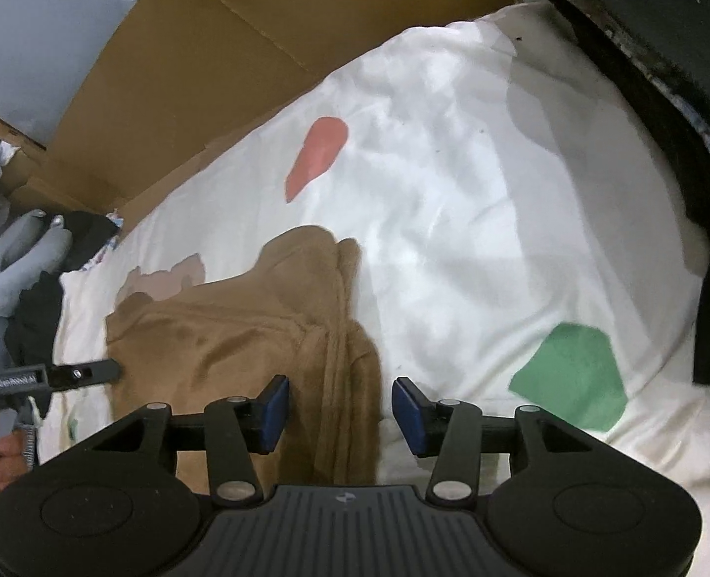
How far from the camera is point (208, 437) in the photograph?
2.85 inches

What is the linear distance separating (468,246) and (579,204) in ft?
0.192

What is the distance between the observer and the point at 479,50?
0.642 ft

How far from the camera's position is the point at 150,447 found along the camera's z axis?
0.212 feet

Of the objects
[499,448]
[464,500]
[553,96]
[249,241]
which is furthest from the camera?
[249,241]

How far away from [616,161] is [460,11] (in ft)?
0.672

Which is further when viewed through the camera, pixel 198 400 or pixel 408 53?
pixel 408 53

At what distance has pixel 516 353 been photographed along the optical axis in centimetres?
13.9

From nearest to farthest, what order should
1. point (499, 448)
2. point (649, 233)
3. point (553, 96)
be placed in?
point (499, 448)
point (649, 233)
point (553, 96)

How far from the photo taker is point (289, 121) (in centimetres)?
31.0

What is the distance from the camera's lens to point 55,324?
1.526ft

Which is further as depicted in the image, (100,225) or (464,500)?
(100,225)

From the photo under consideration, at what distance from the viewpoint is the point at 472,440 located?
7.3 cm

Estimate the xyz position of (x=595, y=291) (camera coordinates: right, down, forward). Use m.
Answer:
(0.098, 0.001, 0.127)

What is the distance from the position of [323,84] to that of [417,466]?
0.310 metres

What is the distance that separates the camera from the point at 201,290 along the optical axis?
213mm

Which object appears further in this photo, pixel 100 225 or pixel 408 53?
pixel 100 225

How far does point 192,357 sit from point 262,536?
176 millimetres

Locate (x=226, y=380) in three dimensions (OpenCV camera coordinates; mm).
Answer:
(-69, 49, 185)

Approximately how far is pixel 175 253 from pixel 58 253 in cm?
43.2

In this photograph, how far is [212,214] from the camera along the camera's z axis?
0.328 m

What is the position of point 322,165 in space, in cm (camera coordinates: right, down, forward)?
(-2.4, -9.1, 25.9)
